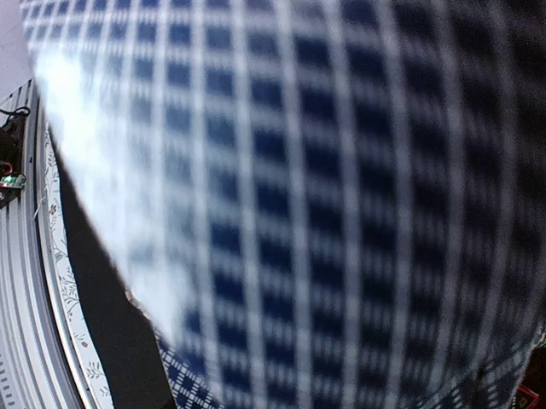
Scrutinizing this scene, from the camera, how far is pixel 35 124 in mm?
379

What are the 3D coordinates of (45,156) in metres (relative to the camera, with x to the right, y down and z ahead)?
(-0.349, -0.071, 0.344)

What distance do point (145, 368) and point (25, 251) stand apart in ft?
0.771

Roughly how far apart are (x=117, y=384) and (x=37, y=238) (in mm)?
219

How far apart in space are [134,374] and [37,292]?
17.1cm

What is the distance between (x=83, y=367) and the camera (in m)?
0.231

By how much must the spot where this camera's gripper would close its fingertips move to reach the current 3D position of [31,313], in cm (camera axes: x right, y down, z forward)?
(-30.1, 8.3, 15.9)

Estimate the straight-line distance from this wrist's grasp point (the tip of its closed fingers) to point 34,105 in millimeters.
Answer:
603

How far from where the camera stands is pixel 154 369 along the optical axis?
229 millimetres

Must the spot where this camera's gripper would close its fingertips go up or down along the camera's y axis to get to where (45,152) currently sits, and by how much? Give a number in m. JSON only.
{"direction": "up", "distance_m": 0.129}

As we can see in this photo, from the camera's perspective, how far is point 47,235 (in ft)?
0.961

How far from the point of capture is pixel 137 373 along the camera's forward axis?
227 millimetres

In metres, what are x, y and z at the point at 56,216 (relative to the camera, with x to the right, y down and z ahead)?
(-0.281, 0.018, 0.302)

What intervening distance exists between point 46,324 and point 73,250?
10.0 centimetres

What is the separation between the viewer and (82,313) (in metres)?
0.253

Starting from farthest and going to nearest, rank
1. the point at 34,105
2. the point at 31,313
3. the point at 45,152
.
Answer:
the point at 34,105 → the point at 45,152 → the point at 31,313

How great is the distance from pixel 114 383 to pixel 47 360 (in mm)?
104

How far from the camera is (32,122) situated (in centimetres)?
37.9

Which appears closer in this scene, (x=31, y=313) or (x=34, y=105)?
(x=31, y=313)

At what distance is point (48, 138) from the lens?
35.8 centimetres

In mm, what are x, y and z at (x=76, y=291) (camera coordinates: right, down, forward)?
(-222, 100, 264)

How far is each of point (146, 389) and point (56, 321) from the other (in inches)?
5.62

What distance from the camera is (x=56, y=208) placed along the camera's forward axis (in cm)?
30.7

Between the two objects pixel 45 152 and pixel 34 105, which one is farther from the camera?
pixel 34 105

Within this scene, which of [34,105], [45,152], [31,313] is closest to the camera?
[31,313]
